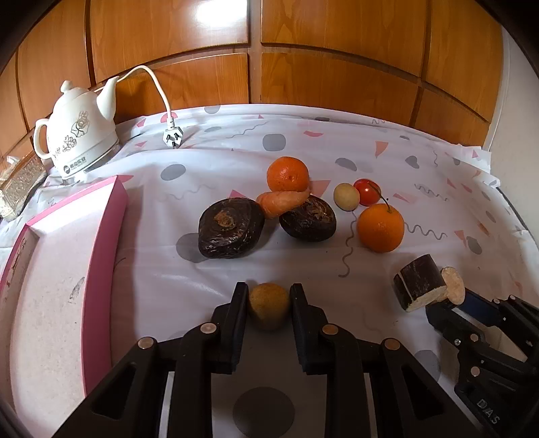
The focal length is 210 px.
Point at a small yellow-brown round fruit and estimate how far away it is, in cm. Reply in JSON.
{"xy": [270, 305], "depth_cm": 10.2}
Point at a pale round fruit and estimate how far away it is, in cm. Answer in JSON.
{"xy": [346, 196], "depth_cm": 17.4}
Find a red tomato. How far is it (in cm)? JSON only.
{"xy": [367, 191], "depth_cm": 18.3}
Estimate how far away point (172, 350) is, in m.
0.07
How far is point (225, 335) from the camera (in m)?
0.08
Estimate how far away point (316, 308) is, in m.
0.10
